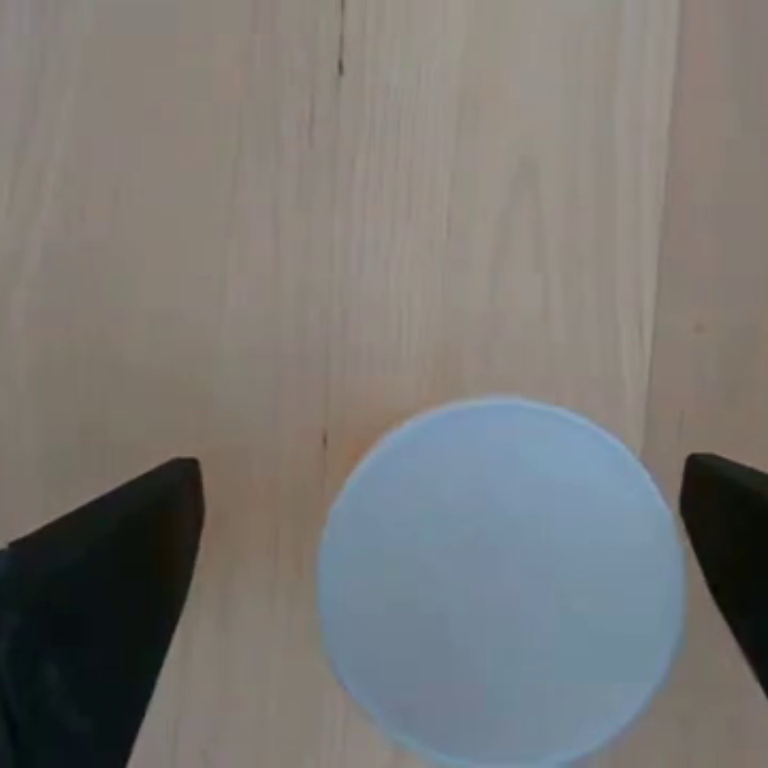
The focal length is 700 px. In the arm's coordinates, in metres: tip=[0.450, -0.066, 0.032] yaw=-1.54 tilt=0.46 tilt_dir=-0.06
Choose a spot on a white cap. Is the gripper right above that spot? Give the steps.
White cap: at (500, 555)
Where the gripper would land: (446, 497)
Error right in the picture ≈ 0.003 m
Error up in the picture ≈ -0.005 m
Picture right, in the arm's axes = (cos(yaw), sin(yaw)) = (cos(-1.54), sin(-1.54)) = (0.031, -1.000)
Picture up, in the arm's axes = (-sin(yaw), cos(yaw)) = (1.000, 0.031)
Move = error right × picture right + error up × picture up = 0.003 × (0.031, -1.000) + (-0.005) × (1.000, 0.031) = (-0.005, -0.003) m
New position = tip + move = (0.450, -0.066) + (-0.005, -0.003) = (0.445, -0.069) m
Distance to move = √((-0.005)² + (-0.003)²) = 0.006 m
Lined up (within 0.02 m)? 0.006 < 0.02, so yes
